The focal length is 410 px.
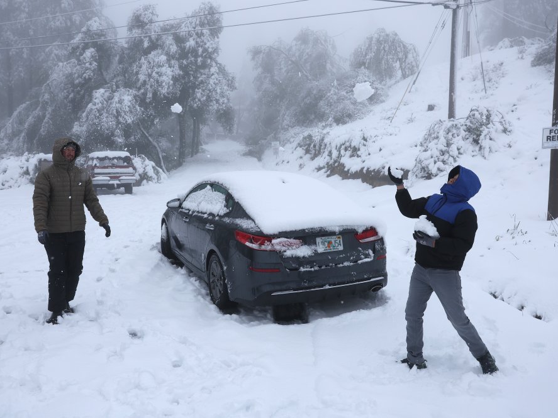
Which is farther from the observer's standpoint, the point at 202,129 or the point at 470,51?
the point at 202,129

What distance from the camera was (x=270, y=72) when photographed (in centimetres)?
3474

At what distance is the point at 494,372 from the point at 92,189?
4.45 m

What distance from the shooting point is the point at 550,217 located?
22.4ft

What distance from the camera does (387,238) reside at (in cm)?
771

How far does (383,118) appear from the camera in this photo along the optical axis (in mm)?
19959

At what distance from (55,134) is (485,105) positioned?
24.5 meters

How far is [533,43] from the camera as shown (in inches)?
929

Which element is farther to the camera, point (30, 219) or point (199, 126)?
point (199, 126)

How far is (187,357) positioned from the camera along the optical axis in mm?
3593

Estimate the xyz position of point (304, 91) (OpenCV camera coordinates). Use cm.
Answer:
(190, -860, 3002)

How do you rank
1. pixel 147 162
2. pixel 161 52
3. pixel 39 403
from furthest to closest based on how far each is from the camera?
pixel 161 52
pixel 147 162
pixel 39 403

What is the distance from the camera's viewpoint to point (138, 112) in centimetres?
2458

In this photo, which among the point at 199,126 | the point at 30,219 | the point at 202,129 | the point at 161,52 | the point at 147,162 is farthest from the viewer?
the point at 202,129

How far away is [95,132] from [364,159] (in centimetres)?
1707

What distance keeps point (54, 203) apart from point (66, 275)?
80 cm

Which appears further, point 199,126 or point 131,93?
point 199,126

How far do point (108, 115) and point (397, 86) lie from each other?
1857 cm

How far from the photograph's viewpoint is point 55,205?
429 cm

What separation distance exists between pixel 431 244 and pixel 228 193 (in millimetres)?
2582

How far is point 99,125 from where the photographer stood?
2359 centimetres

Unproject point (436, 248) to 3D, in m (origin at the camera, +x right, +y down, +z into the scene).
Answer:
(1.19, 0.30, 3.08)

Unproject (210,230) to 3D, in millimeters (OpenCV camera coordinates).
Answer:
(-803, 251, 4836)
